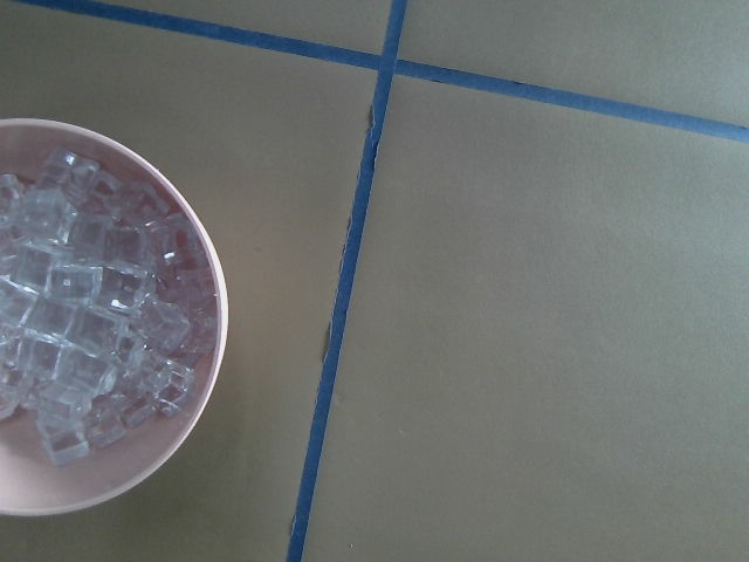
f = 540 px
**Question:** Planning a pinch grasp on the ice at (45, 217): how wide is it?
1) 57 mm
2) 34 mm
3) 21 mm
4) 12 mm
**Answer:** 2

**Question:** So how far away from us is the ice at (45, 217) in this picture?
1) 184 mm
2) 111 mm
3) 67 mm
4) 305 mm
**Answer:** 4

